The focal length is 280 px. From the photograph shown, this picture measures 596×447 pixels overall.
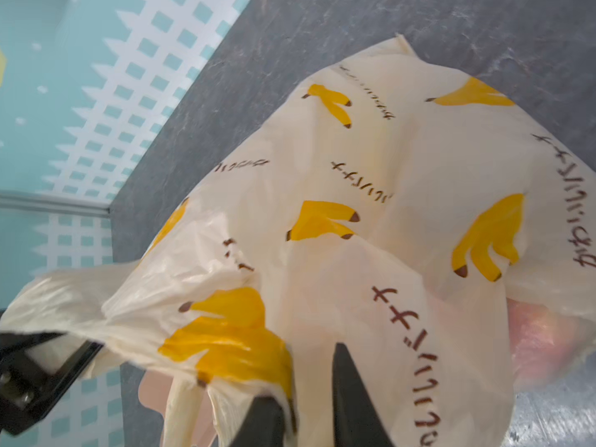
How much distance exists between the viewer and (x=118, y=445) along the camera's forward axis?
2.312ft

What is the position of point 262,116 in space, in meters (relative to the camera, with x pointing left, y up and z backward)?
(0.057, 0.164, -0.451)

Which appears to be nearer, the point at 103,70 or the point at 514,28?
the point at 514,28

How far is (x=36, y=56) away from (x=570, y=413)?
85.3 cm

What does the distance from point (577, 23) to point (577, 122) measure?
0.079 m

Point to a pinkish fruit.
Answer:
(543, 338)

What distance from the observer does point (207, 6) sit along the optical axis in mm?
529

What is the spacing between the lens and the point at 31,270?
737 mm

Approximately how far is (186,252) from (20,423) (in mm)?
194

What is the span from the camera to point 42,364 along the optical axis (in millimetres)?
211

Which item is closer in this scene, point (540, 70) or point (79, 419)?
point (540, 70)

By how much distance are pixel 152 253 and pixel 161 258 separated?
11 millimetres

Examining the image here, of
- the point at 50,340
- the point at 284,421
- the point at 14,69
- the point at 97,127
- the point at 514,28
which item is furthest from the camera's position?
the point at 97,127

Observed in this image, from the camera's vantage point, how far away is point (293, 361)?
0.089 metres

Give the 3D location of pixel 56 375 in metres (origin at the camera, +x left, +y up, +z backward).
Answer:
(0.170, -0.100, -0.214)

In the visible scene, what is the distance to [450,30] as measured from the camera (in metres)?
0.272

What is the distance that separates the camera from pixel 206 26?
56.0 centimetres

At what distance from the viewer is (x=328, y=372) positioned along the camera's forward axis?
0.287ft
